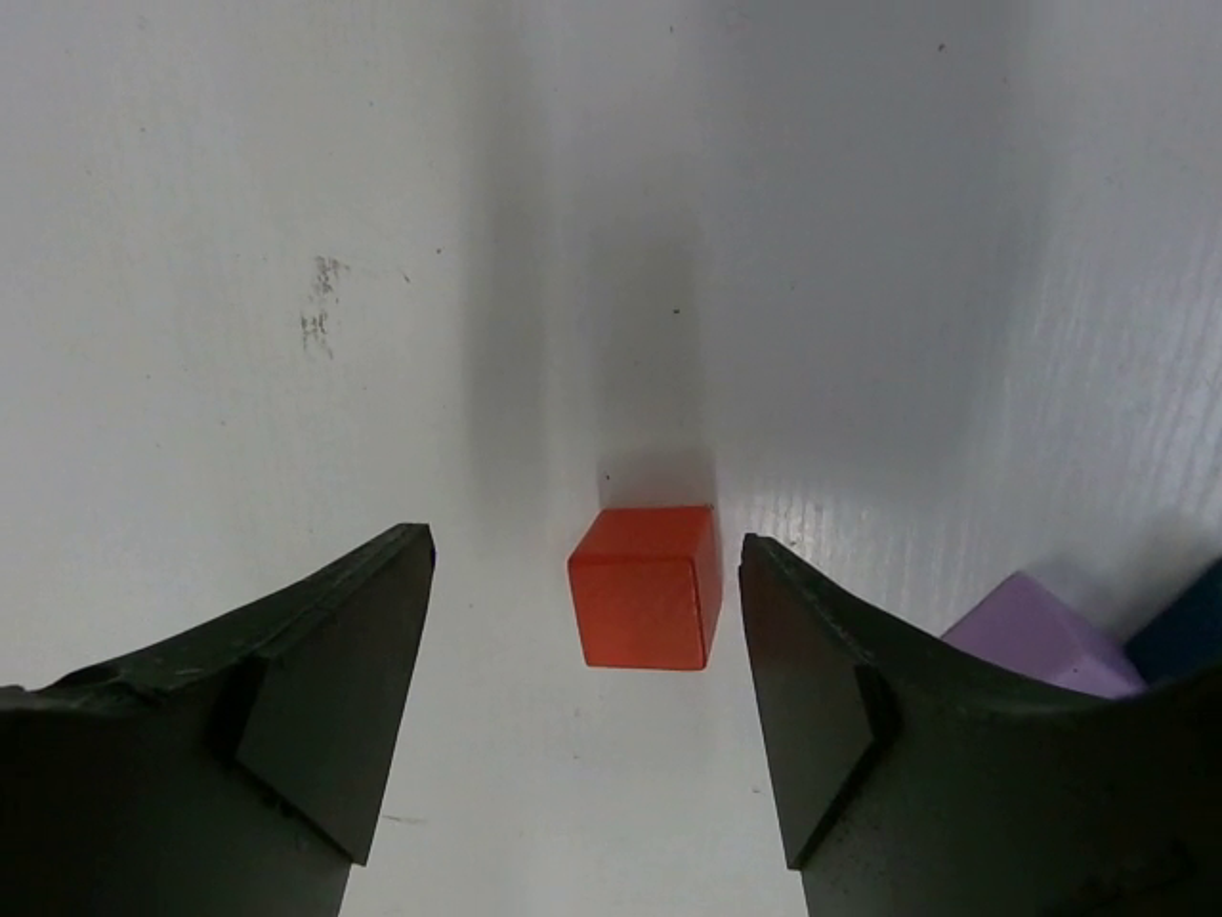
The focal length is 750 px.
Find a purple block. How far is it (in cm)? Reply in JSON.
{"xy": [1024, 631], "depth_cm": 16.7}
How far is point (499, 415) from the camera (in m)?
0.196
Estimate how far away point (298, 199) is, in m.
0.190
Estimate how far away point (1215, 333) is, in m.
0.149
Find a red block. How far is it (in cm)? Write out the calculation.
Position in the image: (646, 564)
Edge pixels: (645, 509), (645, 667)
Apparent span = 667 − 509 = 158 px
True span ≈ 3.8 cm
Depth = focal length × true span ÷ apparent span = 750 × 3.8 ÷ 158 = 18.0 cm
